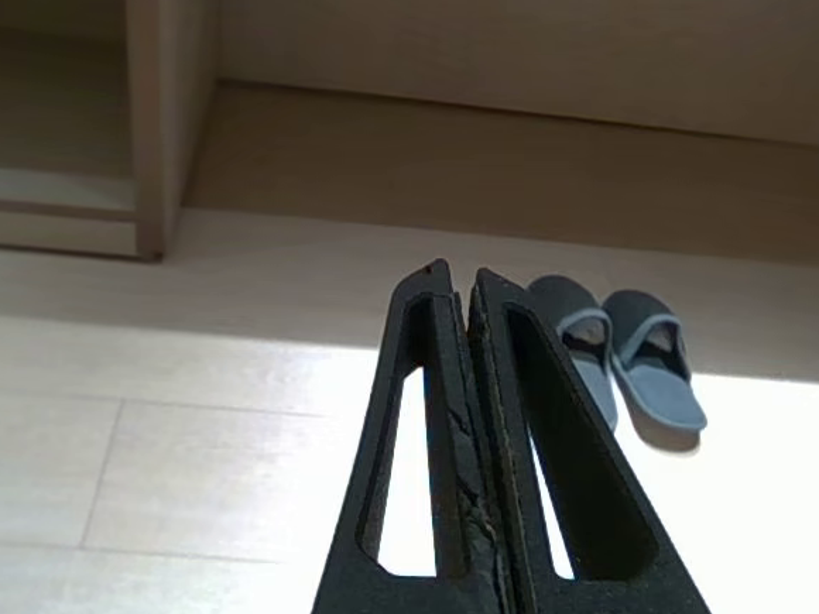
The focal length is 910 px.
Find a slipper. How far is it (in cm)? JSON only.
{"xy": [648, 330], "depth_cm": 110.8}
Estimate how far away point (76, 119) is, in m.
1.28
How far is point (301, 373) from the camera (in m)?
1.07
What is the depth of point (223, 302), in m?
1.14
